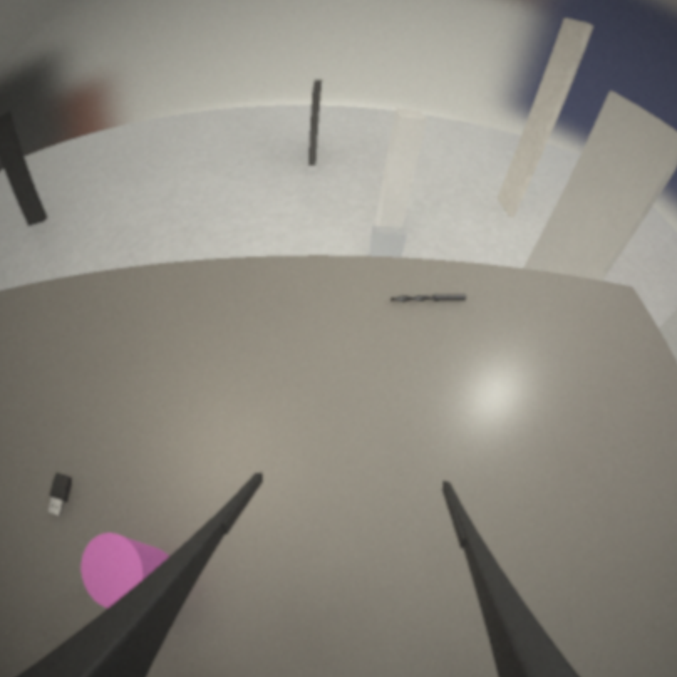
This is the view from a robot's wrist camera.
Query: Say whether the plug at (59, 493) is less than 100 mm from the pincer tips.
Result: no
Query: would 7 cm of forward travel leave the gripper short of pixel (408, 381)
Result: yes
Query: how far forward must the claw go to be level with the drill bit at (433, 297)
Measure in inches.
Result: 8.9
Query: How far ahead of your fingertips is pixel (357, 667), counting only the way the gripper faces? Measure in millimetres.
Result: 14
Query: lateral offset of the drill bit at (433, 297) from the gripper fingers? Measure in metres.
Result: right: 0.061
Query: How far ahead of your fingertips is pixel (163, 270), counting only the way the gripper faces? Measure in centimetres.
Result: 21.3
